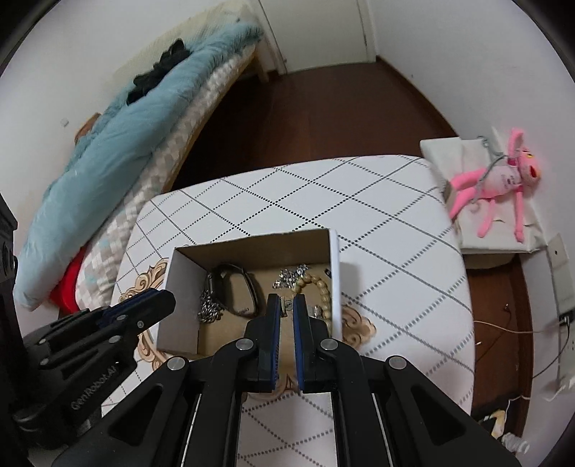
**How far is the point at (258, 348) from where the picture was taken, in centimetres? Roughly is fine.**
7 centimetres.

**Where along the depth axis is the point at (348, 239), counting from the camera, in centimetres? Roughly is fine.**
25 centimetres.

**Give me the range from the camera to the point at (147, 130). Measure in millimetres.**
443 millimetres.

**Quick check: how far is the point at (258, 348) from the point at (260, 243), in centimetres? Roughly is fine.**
15 centimetres.

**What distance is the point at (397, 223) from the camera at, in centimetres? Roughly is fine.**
24 centimetres.

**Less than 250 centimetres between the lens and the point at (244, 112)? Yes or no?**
Yes.

